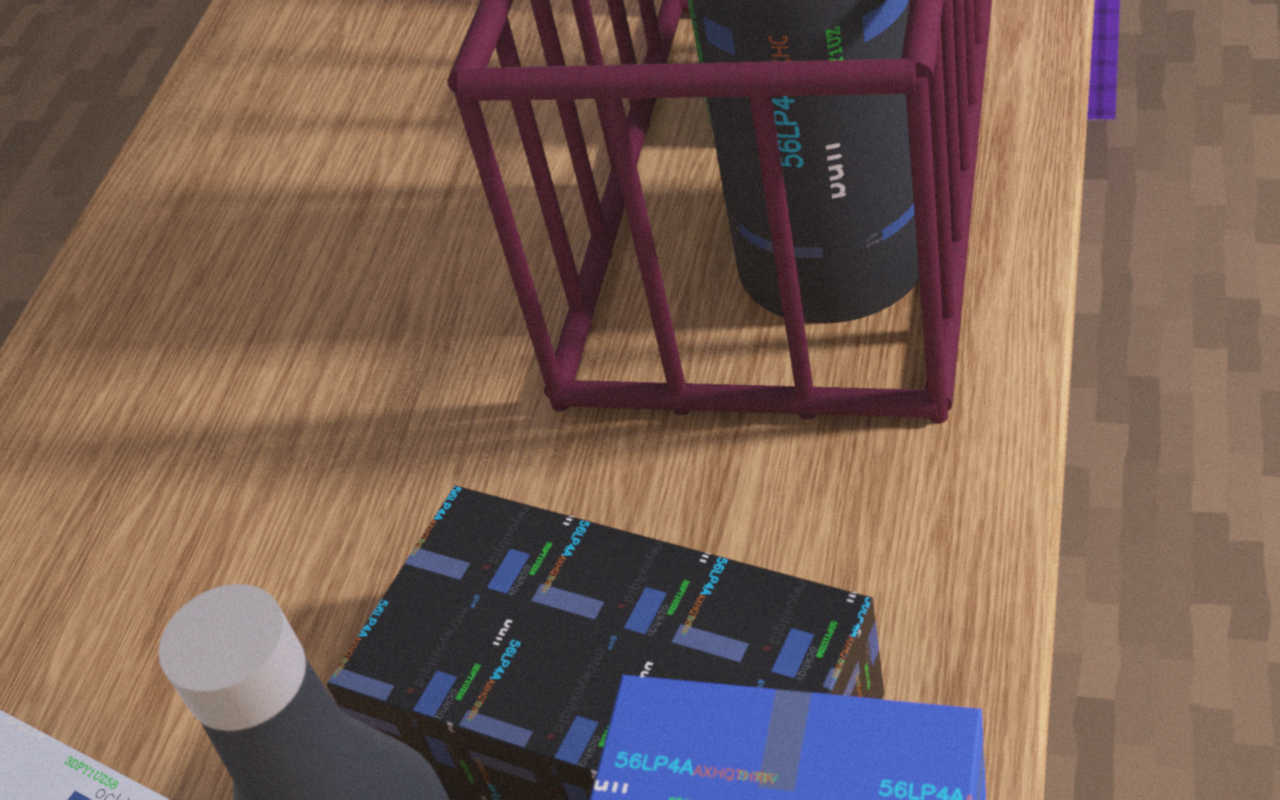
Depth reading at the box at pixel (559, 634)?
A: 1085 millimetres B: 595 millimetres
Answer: B: 595 millimetres
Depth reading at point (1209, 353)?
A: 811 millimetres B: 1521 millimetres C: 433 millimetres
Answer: B: 1521 millimetres
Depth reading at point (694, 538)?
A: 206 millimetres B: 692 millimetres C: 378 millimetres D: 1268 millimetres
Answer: B: 692 millimetres
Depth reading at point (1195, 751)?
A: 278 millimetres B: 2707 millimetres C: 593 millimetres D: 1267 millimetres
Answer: D: 1267 millimetres
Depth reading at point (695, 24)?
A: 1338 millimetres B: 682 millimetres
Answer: B: 682 millimetres
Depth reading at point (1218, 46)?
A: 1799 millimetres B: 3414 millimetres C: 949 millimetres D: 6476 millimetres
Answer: A: 1799 millimetres
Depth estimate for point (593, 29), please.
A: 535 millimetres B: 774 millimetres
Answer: B: 774 millimetres
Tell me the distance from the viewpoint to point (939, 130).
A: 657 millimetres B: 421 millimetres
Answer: A: 657 millimetres
